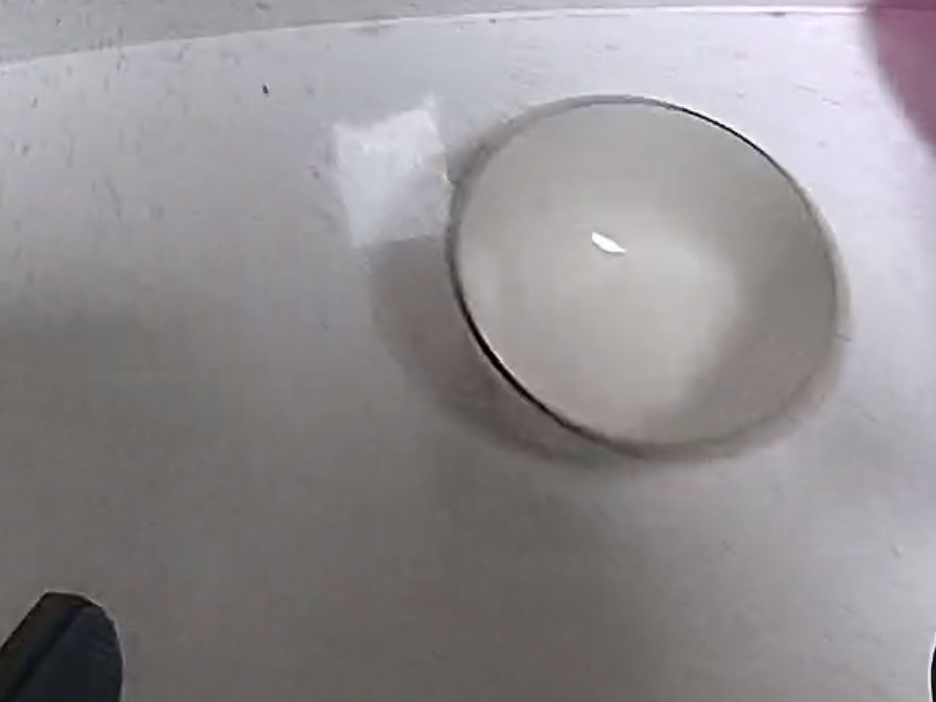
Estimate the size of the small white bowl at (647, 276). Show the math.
Physical size ≈ 13.4 cm
Opposite edges: (505, 134), (781, 410)
Apparent size = sqrt((781 - 505)^2 + (410 - 134)^2) = 390 px
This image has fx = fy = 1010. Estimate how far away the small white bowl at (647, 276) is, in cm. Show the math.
Depth = focal length * physical size / apparent size = 1010 * 13.4 / 390 = 34.7 cm
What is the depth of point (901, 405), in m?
0.339
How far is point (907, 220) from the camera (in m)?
0.382
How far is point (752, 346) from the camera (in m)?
0.337
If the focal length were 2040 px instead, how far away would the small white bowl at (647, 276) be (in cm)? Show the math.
Depth = focal length * physical size / apparent size = 2040 * 13.4 / 390 = 70.1 cm
